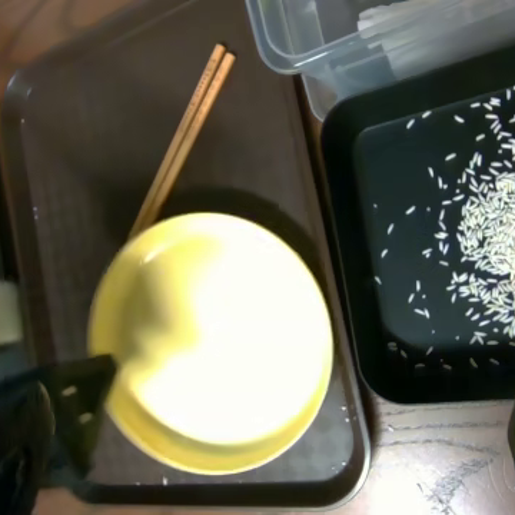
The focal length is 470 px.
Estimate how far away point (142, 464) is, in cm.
39.8
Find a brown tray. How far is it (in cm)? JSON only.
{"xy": [96, 102], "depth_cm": 41.7}
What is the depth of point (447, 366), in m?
0.300
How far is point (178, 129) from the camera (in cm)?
37.8
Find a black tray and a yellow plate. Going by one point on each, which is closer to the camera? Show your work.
Black tray: at (375, 165), depth ~ 31.6 cm
Yellow plate: at (211, 322), depth ~ 36.4 cm
Depths: 31.6 < 36.4
Closer to the camera: black tray
